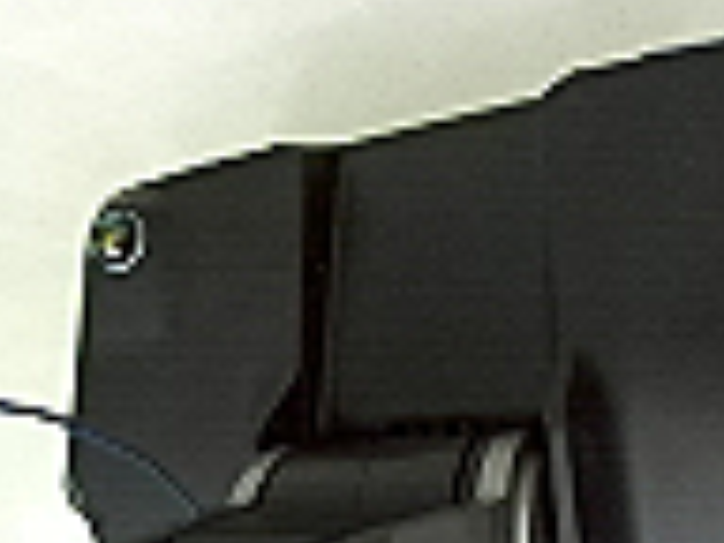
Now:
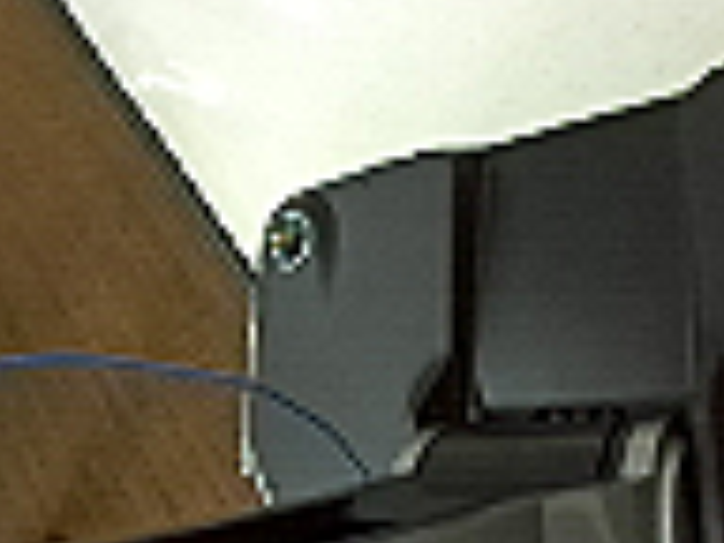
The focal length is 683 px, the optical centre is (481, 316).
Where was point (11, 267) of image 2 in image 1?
out of view
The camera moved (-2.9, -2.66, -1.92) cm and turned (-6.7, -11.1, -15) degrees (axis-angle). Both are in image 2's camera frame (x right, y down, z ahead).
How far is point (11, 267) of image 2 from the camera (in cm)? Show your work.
Same point in image 1: out of view, so can't triangulate
Depth ≈ 147.5 cm
